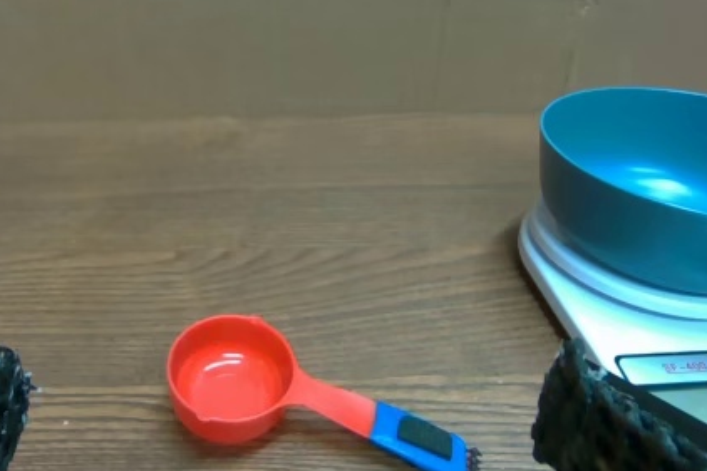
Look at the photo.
After flipping this image so top swaps with bottom, is the blue bowl at pixel (682, 171) on the left or right?
(1) right (2) left
1
Swinging the camera right or left: which one points it more away from the blue bowl at pixel (682, 171)?
(1) left (2) right
1
